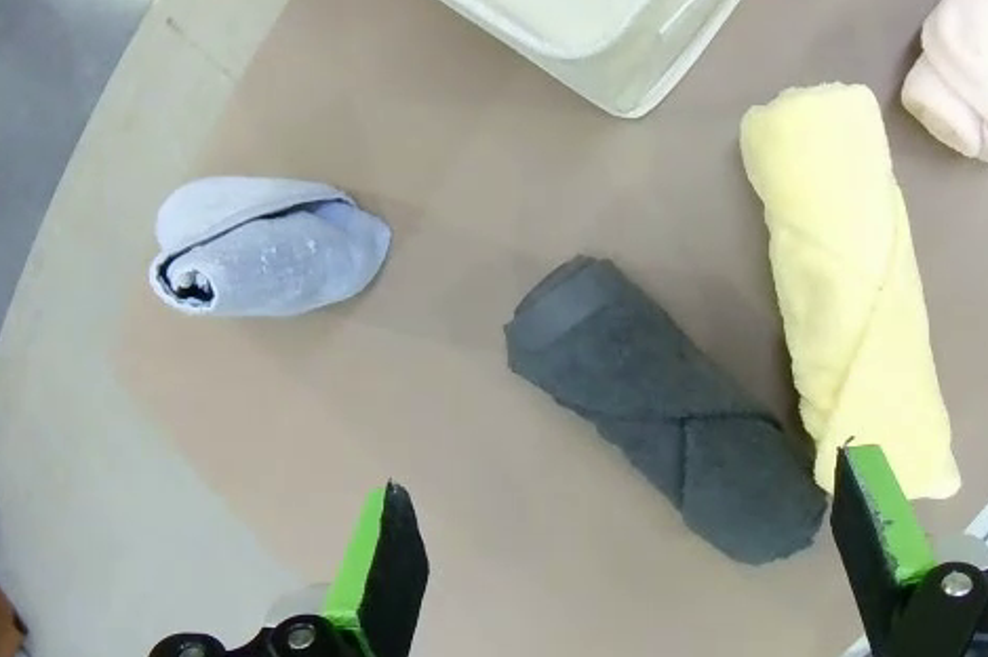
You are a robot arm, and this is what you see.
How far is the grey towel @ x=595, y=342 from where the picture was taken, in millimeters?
395 mm
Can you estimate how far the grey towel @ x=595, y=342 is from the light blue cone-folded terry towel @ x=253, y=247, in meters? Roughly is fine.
0.18 m
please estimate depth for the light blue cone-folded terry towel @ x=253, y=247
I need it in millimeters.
376 mm
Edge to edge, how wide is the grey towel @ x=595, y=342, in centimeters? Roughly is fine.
7 cm
